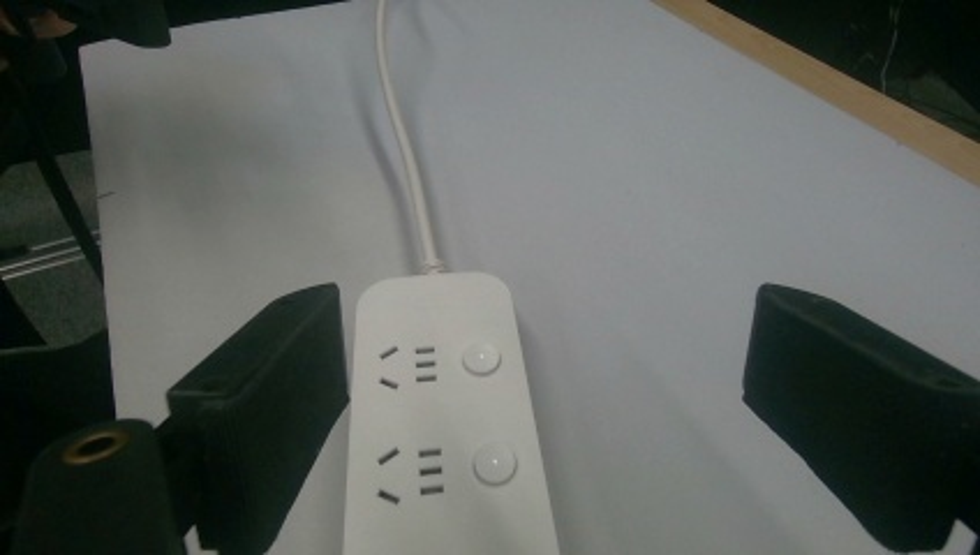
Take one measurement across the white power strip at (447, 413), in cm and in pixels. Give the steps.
Real size: about 6.7 cm
Edge pixels: (352, 413), (532, 413)
Size in the image = 532 - 352 = 180 px
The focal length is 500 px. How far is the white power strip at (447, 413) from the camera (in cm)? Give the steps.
Distance = focal length * real size / size in the image = 500 * 6.7 / 180 = 18.6 cm
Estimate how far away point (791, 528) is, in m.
0.20
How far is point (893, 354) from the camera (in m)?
0.07
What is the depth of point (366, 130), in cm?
35.4
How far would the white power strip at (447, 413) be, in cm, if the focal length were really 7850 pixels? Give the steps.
Distance = focal length * real size / size in the image = 7850 * 6.7 / 180 = 292.2 cm
